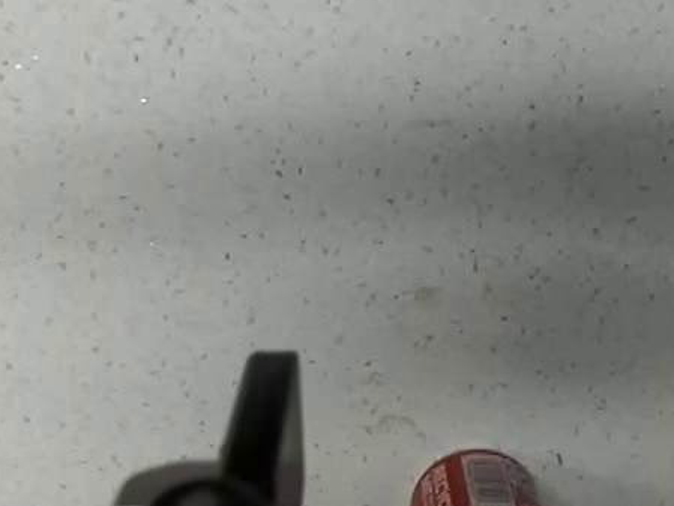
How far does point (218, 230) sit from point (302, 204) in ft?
0.11

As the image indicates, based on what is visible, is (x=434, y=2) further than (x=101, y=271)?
No

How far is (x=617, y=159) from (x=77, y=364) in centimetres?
23.3

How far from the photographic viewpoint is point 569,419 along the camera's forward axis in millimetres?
467

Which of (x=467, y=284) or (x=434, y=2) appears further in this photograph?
(x=467, y=284)

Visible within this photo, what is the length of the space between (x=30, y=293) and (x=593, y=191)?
0.23 metres

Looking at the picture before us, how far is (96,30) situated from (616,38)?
193 millimetres

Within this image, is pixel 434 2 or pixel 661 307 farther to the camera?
pixel 661 307

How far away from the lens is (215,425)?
18.32 inches

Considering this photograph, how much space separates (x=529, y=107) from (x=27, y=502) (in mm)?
270

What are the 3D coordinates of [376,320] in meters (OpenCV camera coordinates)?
(0.016, 0.028, 0.449)

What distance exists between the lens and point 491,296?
0.45 m

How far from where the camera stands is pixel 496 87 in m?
0.41

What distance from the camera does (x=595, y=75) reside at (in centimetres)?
41.4

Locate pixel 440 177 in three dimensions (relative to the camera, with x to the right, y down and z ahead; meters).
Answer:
(0.041, -0.029, 0.428)

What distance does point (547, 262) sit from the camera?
44.1 cm

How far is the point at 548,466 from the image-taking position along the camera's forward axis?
1.562 ft

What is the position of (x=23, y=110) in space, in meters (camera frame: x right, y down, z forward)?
(-0.117, -0.053, 0.416)

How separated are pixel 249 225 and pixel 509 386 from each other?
0.13 m

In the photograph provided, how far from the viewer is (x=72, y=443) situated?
1.534ft

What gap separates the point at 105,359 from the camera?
0.45 metres
